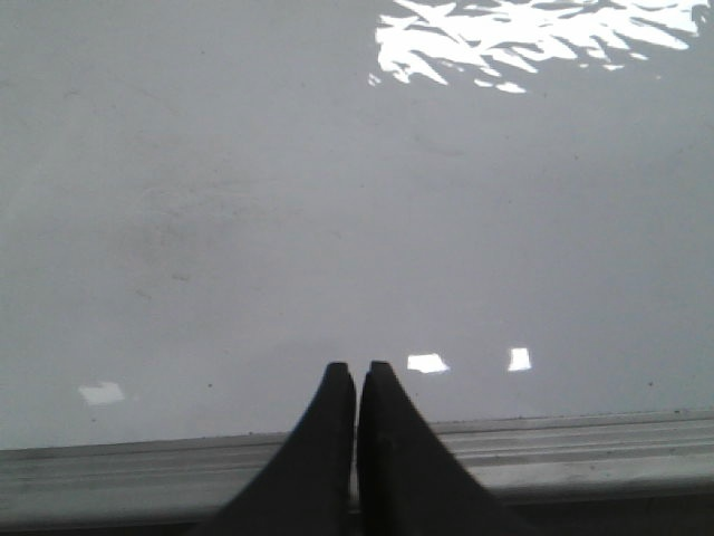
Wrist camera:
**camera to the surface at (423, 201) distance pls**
The camera is 16.6 centimeters from the surface at (423, 201).

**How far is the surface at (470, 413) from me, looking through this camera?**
Around 15.9 centimeters.

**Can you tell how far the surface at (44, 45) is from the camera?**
Somewhere near 17.1 centimeters.

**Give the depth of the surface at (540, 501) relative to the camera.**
I'd say 15.5 centimeters.

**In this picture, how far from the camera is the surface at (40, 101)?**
Its depth is about 16.9 centimeters.

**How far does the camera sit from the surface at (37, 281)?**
That's 16.7 centimeters.

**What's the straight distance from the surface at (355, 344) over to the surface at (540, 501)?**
I get 6.7 centimeters.

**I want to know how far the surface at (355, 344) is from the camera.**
The surface at (355, 344) sits about 16.3 centimeters away.

